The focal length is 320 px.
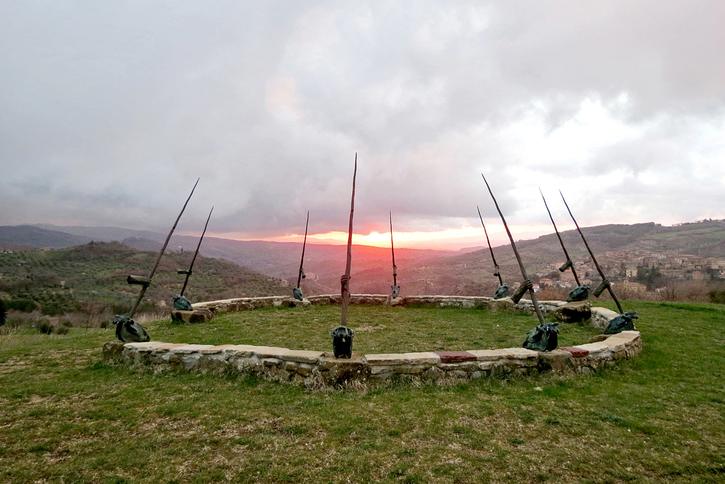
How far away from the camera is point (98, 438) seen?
3.77 meters

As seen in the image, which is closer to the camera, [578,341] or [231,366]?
[231,366]

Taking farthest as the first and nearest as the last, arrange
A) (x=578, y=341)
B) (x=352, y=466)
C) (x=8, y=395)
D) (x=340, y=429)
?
(x=578, y=341)
(x=8, y=395)
(x=340, y=429)
(x=352, y=466)

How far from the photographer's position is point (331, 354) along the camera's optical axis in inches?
238

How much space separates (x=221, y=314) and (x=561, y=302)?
1329 centimetres

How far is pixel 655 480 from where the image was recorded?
2949 millimetres

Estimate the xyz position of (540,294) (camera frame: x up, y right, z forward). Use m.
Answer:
(-2.89, 9.79, 17.83)

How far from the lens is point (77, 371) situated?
248 inches

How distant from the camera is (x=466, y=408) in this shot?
454 centimetres

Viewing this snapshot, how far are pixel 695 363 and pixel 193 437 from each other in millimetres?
8863

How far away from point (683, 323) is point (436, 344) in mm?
8029

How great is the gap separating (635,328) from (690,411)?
6.17 m

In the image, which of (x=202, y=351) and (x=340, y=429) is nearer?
(x=340, y=429)

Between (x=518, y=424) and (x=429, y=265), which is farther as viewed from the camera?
(x=429, y=265)

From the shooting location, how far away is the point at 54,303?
22719 mm

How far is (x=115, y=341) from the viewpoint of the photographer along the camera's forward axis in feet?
23.2

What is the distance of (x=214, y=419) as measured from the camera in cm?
423

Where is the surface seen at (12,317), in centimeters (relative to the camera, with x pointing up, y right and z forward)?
(-405, -1887, 1745)

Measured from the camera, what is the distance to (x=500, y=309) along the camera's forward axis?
1351cm

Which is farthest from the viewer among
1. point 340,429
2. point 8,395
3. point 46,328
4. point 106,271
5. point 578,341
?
point 106,271

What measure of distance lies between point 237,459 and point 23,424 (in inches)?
120

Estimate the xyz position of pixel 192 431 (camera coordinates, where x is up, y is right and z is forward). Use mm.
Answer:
(-2304, -2069, 3938)

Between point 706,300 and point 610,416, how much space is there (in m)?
17.6
